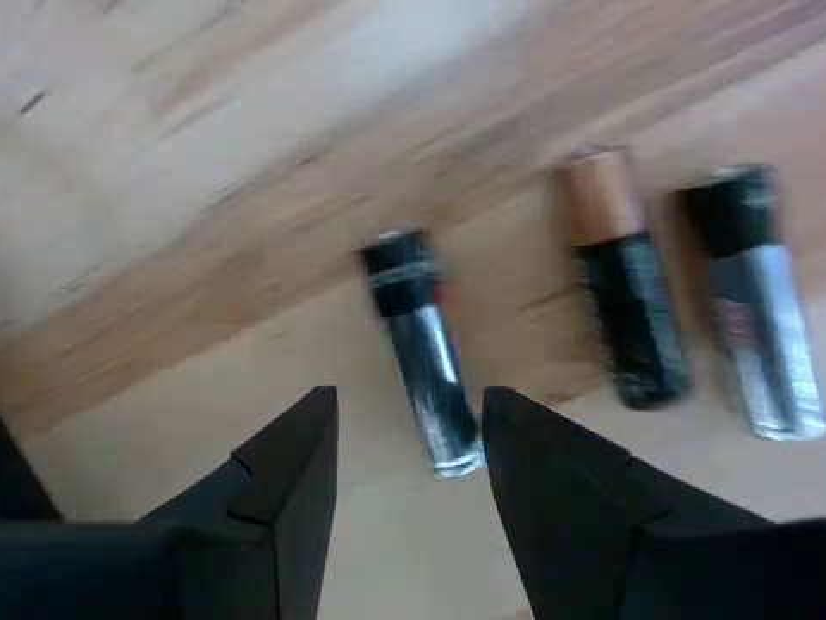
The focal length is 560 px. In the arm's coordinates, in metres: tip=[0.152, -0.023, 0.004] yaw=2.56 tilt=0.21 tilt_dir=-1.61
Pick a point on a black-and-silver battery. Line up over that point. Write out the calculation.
Black-and-silver battery: pixel (398, 260)
Spot straight below the gripper: (409, 398)
Gap right in the picture ~ -0.003 m
Gap up in the picture ~ 0.029 m
Picture right, in the arm's axes = (cos(yaw), sin(yaw)) = (cos(2.56), sin(2.56)) = (-0.836, 0.549)
Picture up, in the arm's axes = (-sin(yaw), cos(yaw)) = (-0.549, -0.836)
Move = gap right * picture right + gap up * picture up = -0.003 * (-0.836, 0.549) + 0.029 * (-0.549, -0.836) = (-0.013, -0.026) m
New position = tip + move = (0.152, -0.023) + (-0.013, -0.026) = (0.139, -0.049) m
Distance to move = sqrt((-0.013)**2 + (-0.026)**2) = 0.029 m
Lined up before the move (within 0.02 m)? 0.029 >= 0.02, so no
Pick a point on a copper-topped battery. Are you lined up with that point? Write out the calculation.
Copper-topped battery: pixel (597, 186)
Spot straight below the gripper: (409, 398)
Gap right in the picture ~ 0.034 m
Gap up in the picture ~ 0.043 m
Picture right, in the arm's axes = (cos(yaw), sin(yaw)) = (cos(2.56), sin(2.56)) = (-0.836, 0.549)
Picture up, in the arm's axes = (-sin(yaw), cos(yaw)) = (-0.549, -0.836)
Move = gap right * picture right + gap up * picture up = 0.034 * (-0.836, 0.549) + 0.043 * (-0.549, -0.836) = (-0.052, -0.017) m
New position = tip + move = (0.152, -0.023) + (-0.052, -0.017) = (0.100, -0.040) m
Distance to move = sqrt((-0.052)**2 + (-0.017)**2) = 0.055 m
Lined up (within 0.02 m)? 0.055 >= 0.02, so no
